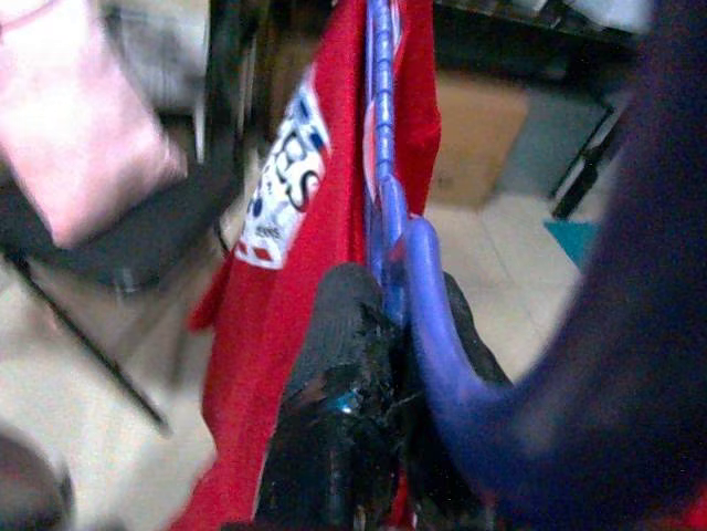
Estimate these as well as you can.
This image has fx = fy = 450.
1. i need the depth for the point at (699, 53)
Estimated at 5.1 cm.
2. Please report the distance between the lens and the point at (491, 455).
I'd say 6.4 cm.
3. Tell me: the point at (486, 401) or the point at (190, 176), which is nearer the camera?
That's the point at (486, 401).
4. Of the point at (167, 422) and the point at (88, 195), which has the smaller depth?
Should be the point at (88, 195).
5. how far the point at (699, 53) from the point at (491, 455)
Just about 5.7 cm.
